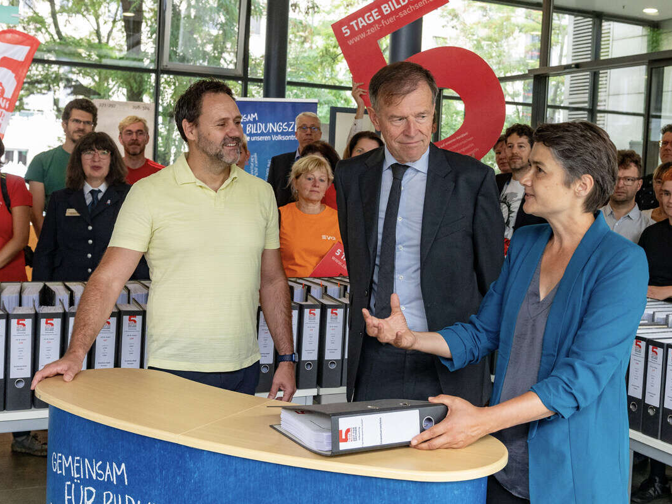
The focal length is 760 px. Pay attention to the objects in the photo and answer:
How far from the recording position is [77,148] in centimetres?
414

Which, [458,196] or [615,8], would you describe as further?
[615,8]

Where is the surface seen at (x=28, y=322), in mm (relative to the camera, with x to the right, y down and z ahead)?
(-1096, 253, 2682)

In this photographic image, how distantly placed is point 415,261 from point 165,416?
0.90m

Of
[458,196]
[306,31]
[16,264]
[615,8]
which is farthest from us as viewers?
[306,31]

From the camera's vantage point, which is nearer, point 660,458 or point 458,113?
point 660,458

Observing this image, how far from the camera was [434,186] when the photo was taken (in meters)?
2.31

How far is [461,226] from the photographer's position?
232 cm

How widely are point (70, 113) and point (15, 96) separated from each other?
2682 millimetres

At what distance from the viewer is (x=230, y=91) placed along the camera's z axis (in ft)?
8.66

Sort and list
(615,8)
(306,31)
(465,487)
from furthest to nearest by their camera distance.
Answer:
(306,31)
(615,8)
(465,487)

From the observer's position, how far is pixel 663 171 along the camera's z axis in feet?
14.4

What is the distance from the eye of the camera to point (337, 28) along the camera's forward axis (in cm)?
505

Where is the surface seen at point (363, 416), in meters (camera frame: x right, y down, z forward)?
(0.06, 0.33, 1.53)

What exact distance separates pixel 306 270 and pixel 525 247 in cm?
233

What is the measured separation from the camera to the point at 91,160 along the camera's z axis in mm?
4118

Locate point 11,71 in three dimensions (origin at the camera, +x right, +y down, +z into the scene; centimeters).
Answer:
(-318, -177, 736)

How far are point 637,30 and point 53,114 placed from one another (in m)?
6.51

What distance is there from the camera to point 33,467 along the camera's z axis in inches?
152

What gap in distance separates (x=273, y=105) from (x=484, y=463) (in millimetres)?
5359

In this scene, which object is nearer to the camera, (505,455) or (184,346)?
(505,455)

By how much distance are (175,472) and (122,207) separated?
1.05 m

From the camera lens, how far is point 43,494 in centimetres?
358
